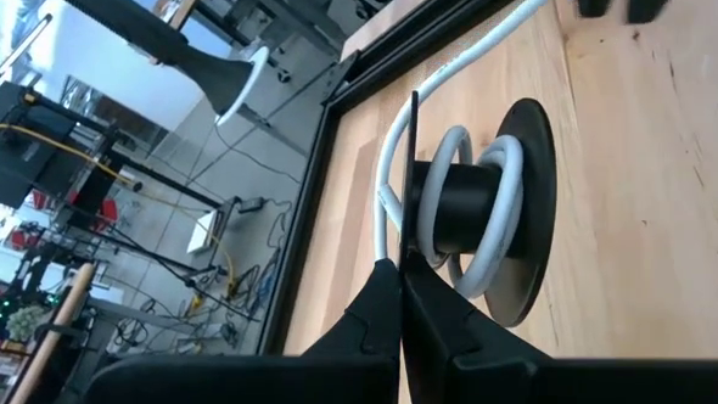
Who's farther from the camera here, the spot at pixel (x=279, y=26) or the spot at pixel (x=532, y=78)? Reply in plain English.
The more distant is the spot at pixel (x=279, y=26).
Let me know how far beyond the spot at pixel (x=578, y=136) the spot at pixel (x=43, y=191) sits along the viewing direction. Reply in plain English.
1.88 m farther.
Give me the range from the camera to the spot at pixel (x=250, y=67). Reply in plain English.
I'd say 1.66 m.
what is distance between the spot at pixel (x=52, y=250) and the spot at pixel (x=43, y=191)
Reply in plain English.
~0.32 m
Between the spot at pixel (x=578, y=136) and the spot at pixel (x=297, y=243), how far is it? Reply in plain English.
Somewhere around 0.27 m.
i need the depth for the spot at pixel (x=52, y=250)
Reply in plain English.
Approximately 2.16 m.
distance camera the spot at pixel (x=297, y=243)
Reply in plain English.
0.40 m or so.
